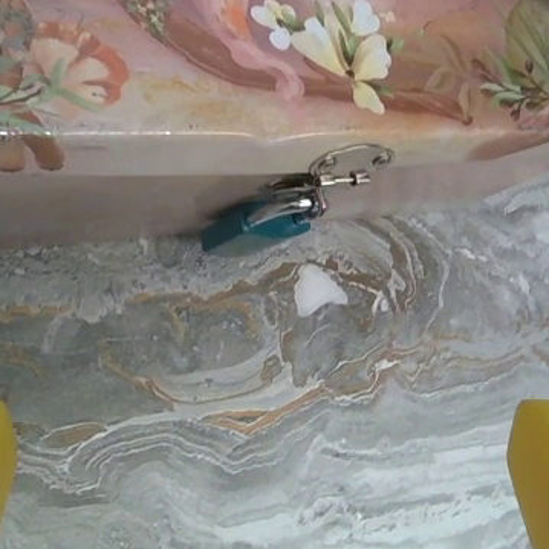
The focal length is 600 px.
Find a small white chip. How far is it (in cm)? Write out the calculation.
Pixel: (318, 289)
Opposite edges: (308, 263), (323, 306)
Apparent size = √((323 − 308)² + (306 − 263)²) = 46 px
True size ≈ 1.6 cm
Distance = focal length × true size ÷ apparent size = 600 × 1.6 ÷ 46 = 20.9 cm
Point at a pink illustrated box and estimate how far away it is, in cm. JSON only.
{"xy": [61, 25], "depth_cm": 11.3}
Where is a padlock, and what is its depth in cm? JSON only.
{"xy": [257, 219], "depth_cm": 16.7}
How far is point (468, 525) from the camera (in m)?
0.211
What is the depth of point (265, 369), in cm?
19.8
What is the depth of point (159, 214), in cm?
17.0
